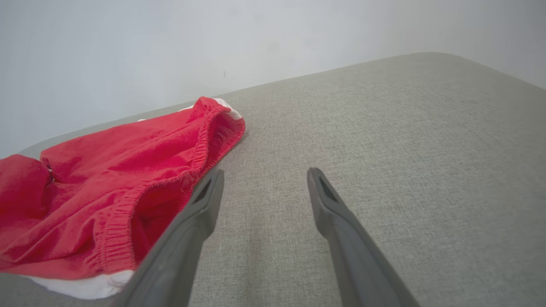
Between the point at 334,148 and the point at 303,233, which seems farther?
the point at 334,148

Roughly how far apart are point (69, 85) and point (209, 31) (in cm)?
44.5

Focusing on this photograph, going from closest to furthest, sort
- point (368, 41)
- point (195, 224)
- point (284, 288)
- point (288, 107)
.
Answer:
point (195, 224) < point (284, 288) < point (288, 107) < point (368, 41)

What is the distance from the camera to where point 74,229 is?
160 mm

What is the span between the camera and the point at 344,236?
0.07 m

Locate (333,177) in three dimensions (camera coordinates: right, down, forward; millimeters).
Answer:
(52, 7, 183)

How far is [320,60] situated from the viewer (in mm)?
548

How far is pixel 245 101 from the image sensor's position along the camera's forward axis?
1.129 feet

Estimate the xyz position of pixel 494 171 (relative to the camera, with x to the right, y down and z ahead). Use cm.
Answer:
(17.2, 0.1, 15.7)

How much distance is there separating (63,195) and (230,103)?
24.6cm

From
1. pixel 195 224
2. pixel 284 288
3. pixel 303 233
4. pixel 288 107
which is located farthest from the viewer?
pixel 288 107

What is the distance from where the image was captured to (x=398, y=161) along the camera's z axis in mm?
182

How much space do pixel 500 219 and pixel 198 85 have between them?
0.64 metres

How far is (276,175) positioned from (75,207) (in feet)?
0.59

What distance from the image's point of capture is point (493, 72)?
0.28m

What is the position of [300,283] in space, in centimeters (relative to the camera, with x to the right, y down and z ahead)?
(1.6, 7.3, 13.4)

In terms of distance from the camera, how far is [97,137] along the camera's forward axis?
27.9 centimetres

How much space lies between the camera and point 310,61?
55.0cm

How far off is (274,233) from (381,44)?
0.59 m

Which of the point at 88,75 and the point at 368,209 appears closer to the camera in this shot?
the point at 368,209

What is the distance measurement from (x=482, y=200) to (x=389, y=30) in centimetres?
53.2

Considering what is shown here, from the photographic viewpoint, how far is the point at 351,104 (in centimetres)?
26.5

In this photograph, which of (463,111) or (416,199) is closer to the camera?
(416,199)
